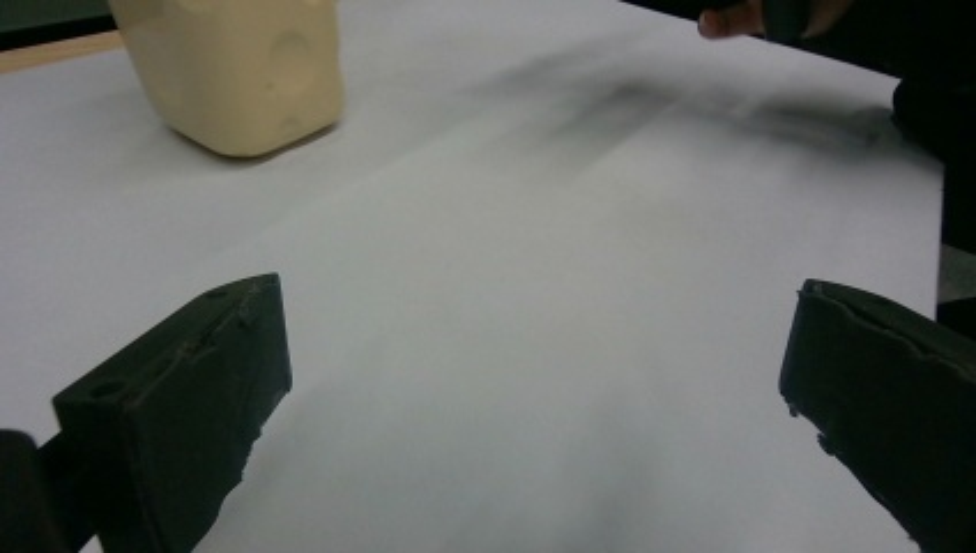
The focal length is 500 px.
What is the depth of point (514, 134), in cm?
31.1
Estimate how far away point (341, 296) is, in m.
0.201
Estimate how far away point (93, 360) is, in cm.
16.9
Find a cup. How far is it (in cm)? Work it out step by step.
Position in the image: (235, 70)
Edge pixels: (139, 79), (341, 79)
Apparent span = 341 - 139 = 202 px
True span ≈ 9.9 cm
Depth = focal length × true span / apparent span = 500 × 9.9 / 202 = 24.5 cm
